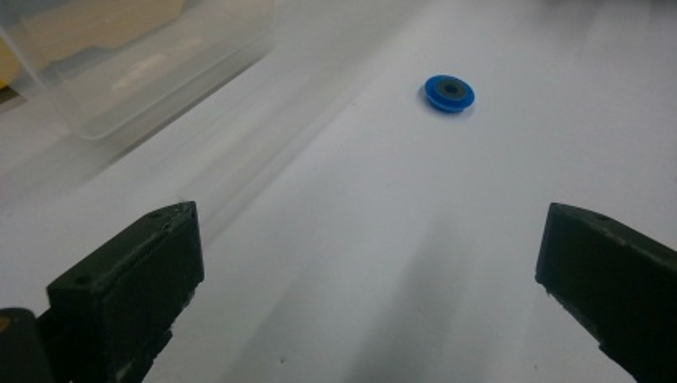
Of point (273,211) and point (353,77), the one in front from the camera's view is point (273,211).
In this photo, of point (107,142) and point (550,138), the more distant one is point (550,138).
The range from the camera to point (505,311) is 5.5 inches.
